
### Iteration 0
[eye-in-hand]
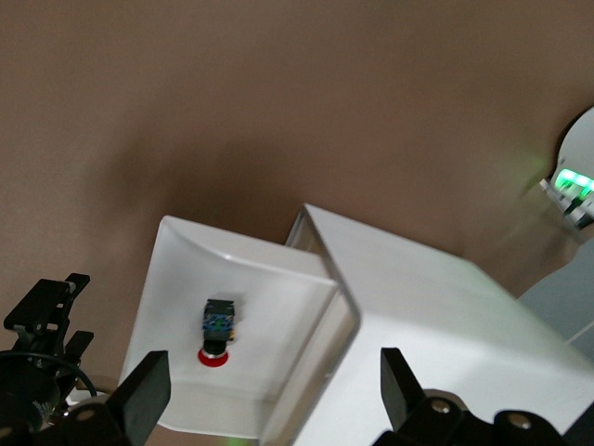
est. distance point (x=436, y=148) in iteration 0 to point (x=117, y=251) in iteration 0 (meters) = 0.528

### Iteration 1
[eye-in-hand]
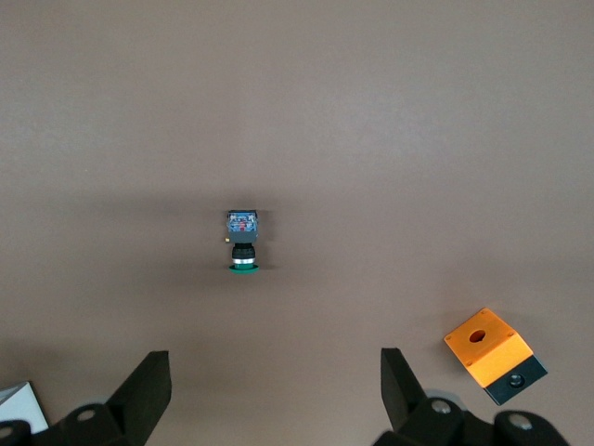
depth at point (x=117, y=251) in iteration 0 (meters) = 0.552
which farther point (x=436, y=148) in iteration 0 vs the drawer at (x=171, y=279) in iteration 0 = point (x=436, y=148) in iteration 0
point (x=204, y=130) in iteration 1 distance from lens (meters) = 0.446
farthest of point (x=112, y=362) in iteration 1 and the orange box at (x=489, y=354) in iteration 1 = point (x=112, y=362) in iteration 1
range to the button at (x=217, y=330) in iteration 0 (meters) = 0.449
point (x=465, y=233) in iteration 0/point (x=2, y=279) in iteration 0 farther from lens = point (x=465, y=233) in iteration 0
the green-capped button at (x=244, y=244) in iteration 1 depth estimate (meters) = 0.448
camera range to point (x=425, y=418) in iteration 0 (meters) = 0.099
